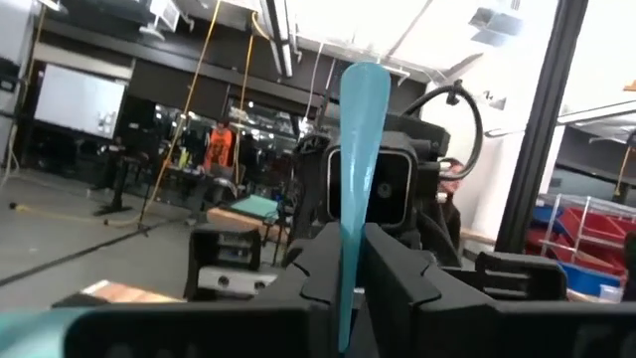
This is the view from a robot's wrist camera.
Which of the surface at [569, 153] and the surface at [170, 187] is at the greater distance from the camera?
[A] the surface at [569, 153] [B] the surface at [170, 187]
[A] the surface at [569, 153]

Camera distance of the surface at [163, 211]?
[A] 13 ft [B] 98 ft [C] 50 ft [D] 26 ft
[A] 13 ft

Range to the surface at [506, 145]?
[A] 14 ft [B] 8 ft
[A] 14 ft

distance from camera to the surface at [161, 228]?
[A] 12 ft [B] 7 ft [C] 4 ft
[A] 12 ft

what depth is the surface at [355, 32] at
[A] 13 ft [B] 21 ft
[A] 13 ft

